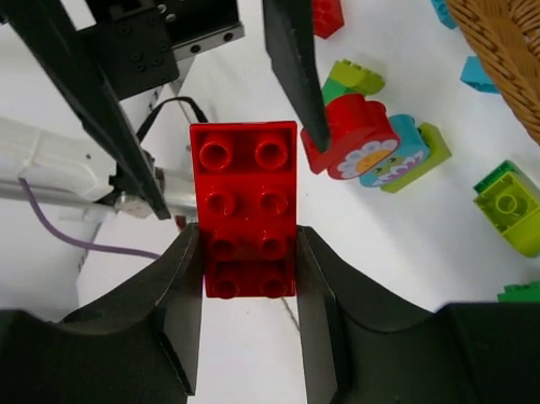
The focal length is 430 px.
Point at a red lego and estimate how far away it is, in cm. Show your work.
Position in the image: (245, 162)
Endpoints: (198, 210), (295, 210)
Size in the image = 295 - 198 = 97 px
True size ≈ 3.0 cm
Distance = focal length × true size / size in the image = 430 × 3.0 / 97 = 13.3 cm
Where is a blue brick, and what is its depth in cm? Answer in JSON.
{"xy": [472, 75], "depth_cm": 31.2}
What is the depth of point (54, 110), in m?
0.87
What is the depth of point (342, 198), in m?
0.43
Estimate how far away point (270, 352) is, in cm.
47.5
